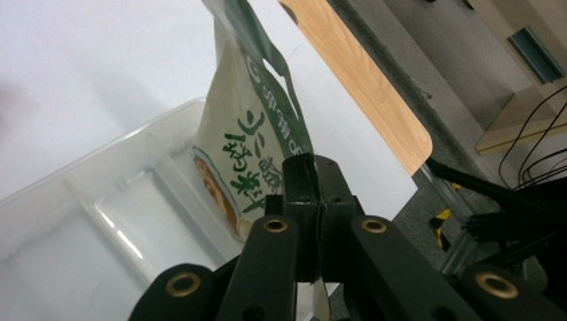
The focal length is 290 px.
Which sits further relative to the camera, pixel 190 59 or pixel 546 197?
pixel 546 197

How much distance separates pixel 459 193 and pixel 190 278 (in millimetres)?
1365

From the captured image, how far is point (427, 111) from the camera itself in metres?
1.27

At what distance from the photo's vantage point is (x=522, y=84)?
1606mm

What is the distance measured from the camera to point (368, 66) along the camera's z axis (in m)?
0.38

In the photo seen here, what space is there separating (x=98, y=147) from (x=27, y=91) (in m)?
0.06

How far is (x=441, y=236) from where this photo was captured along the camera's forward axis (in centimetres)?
112.0

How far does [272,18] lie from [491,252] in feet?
4.21

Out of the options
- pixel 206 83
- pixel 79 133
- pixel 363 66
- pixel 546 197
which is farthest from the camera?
pixel 546 197

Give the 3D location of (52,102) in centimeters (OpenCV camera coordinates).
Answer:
(-17.1, -4.3, 21.5)

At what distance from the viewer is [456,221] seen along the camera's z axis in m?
1.17

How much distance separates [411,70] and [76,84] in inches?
53.50

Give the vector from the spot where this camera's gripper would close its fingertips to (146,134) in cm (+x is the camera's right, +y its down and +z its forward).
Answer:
(-9.8, -2.3, 7.7)

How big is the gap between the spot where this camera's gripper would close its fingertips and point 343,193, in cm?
3.1

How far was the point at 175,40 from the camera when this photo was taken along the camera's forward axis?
0.27m

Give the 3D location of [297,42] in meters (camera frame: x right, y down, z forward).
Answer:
(0.016, -0.129, 0.317)

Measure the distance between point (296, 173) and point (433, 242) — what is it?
47.19 inches

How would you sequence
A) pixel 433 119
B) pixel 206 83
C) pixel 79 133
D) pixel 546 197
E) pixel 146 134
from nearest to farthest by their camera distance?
pixel 146 134 < pixel 79 133 < pixel 206 83 < pixel 546 197 < pixel 433 119

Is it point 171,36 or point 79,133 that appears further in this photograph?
point 171,36

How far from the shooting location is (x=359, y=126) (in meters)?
0.32

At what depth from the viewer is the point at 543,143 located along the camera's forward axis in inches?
46.70

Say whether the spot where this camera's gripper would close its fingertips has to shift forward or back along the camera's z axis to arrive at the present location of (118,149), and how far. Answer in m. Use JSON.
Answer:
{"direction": "forward", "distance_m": 0.071}

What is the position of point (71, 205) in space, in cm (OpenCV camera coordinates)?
(-14.7, 3.1, 20.1)

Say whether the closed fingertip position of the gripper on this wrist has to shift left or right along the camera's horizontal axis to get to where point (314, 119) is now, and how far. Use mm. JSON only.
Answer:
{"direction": "right", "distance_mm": 24}

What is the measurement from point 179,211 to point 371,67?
294 millimetres

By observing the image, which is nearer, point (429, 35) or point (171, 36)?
point (171, 36)

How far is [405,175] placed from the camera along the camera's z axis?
324 millimetres
